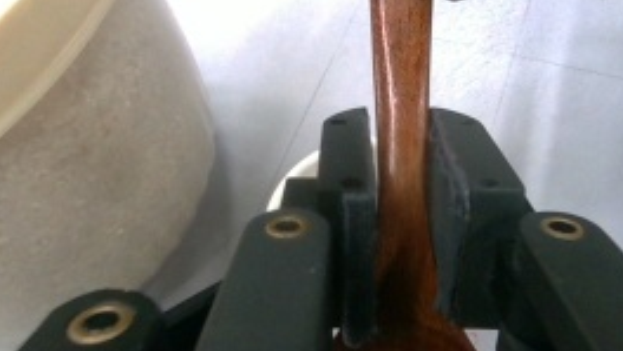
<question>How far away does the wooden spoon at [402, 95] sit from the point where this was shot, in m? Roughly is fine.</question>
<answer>approximately 0.09m</answer>
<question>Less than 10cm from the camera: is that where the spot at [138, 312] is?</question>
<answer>yep</answer>
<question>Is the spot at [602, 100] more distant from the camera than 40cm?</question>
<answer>nope</answer>
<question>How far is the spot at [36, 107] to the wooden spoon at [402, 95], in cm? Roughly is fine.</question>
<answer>approximately 9cm</answer>
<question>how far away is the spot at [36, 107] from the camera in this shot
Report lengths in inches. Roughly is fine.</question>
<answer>approximately 5in</answer>
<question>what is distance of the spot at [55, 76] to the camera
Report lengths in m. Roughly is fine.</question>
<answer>approximately 0.12m</answer>
